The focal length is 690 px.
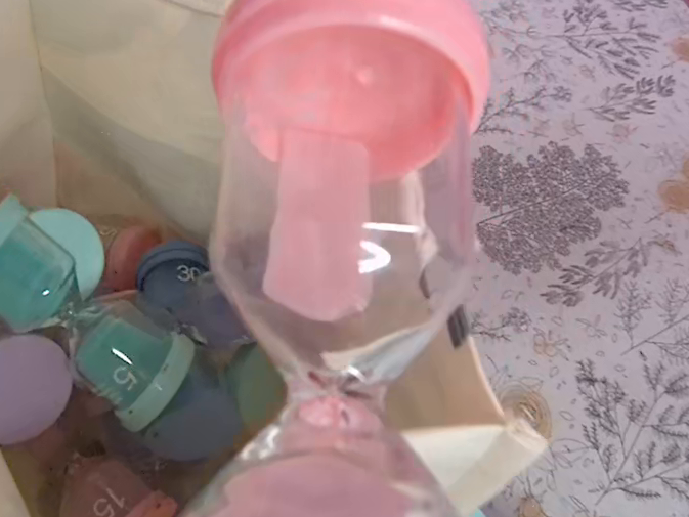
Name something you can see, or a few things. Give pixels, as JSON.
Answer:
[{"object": "pink hourglass", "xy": [345, 224]}]

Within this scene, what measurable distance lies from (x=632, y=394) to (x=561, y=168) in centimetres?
16.8

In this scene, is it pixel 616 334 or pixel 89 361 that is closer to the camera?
pixel 89 361

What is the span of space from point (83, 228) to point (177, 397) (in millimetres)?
80

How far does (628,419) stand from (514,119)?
228mm

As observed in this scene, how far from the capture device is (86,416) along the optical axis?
1.064 feet

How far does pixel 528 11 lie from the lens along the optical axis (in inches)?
24.22

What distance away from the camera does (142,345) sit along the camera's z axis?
29.3cm

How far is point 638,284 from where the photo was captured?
1.675 ft

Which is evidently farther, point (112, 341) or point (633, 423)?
point (633, 423)

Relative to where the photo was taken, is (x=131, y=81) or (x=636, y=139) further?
(x=636, y=139)

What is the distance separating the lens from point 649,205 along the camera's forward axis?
0.54m

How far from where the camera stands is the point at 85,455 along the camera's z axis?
0.33 m

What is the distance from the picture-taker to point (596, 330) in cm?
48.8

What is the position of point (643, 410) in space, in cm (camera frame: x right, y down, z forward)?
(19.6, 9.2, 46.9)

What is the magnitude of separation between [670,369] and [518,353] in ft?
0.36

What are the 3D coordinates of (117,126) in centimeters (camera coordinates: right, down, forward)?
(-10.9, -5.9, 32.0)

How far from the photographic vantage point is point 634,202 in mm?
543
